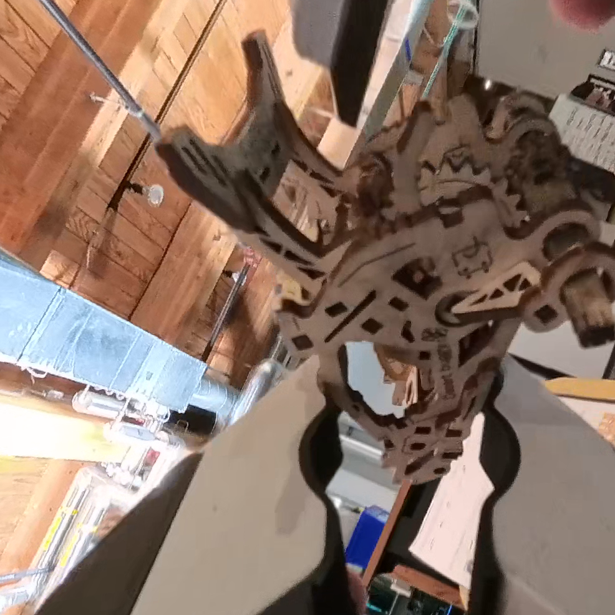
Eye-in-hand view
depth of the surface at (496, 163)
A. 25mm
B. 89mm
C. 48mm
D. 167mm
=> B.
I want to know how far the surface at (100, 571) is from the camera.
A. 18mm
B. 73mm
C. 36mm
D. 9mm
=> B.
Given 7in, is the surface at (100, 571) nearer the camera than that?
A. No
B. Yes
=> B.
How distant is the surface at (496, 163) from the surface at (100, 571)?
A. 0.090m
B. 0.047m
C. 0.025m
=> A.
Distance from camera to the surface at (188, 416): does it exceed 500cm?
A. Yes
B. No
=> B.
